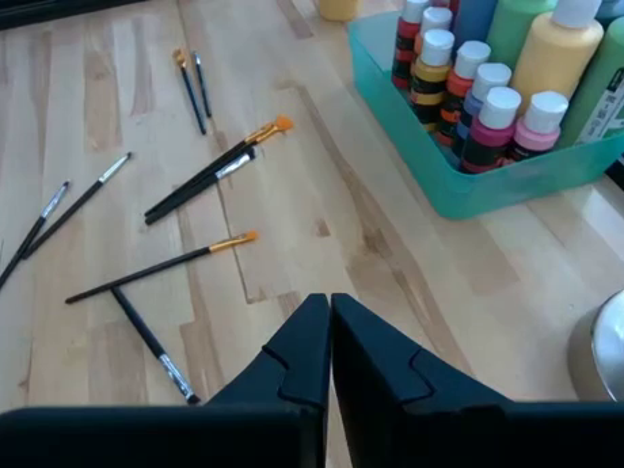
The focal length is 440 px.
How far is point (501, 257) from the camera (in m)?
0.369
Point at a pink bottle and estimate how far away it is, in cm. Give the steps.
Location: (537, 126)
Edge pixels: (527, 158), (551, 91)
Size in pixels = sqrt((551 - 527)^2 + (158 - 91)^2) = 71 px
True size: about 5.2 cm
Distance from the camera = focal length * true size / size in pixels = 440 * 5.2 / 71 = 32.2 cm
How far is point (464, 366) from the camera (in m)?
0.316
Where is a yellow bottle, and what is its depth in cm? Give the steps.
Location: (564, 34)
Edge pixels: (527, 40), (584, 68)
Size in pixels = sqrt((584 - 527)^2 + (68 - 40)^2) = 64 px
True size: about 4.7 cm
Distance from the camera = focal length * true size / size in pixels = 440 * 4.7 / 64 = 32.3 cm
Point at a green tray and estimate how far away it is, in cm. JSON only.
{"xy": [465, 196], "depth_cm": 36.2}
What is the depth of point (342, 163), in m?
0.444
